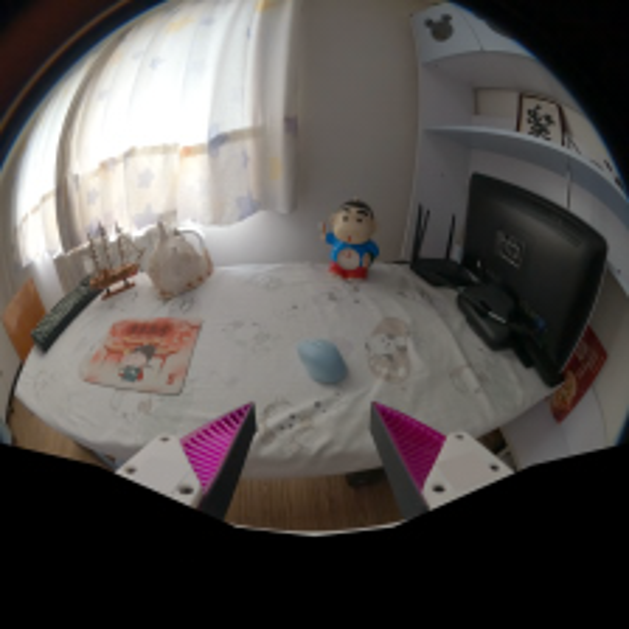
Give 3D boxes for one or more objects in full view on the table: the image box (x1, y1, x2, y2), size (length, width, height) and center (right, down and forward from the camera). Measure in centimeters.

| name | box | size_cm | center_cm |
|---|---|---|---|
| light blue computer mouse | [298, 340, 348, 385] | [8.8, 5.3, 3.6] | [1.3, 7.7, 41.1] |

